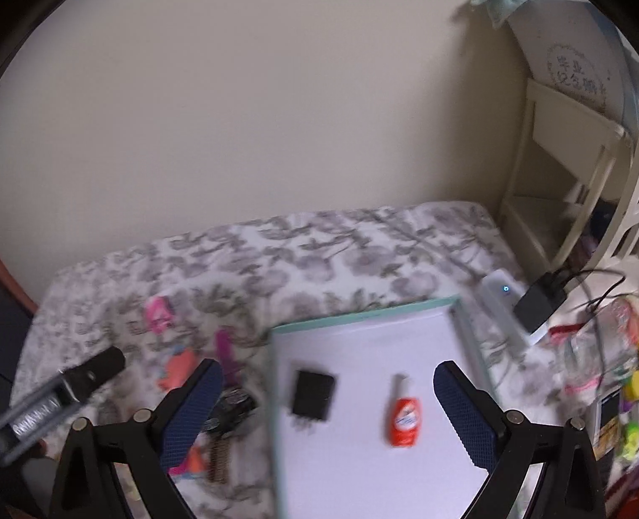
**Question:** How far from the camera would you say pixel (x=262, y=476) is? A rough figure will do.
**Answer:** ~20cm

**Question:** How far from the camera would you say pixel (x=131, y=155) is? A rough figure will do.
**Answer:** ~39cm

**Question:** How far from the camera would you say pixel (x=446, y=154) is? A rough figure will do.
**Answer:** ~41cm

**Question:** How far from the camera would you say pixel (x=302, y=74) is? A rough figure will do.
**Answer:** ~33cm

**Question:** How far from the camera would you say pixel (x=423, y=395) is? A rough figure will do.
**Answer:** ~24cm

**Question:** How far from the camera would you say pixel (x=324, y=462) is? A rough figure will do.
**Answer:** ~20cm

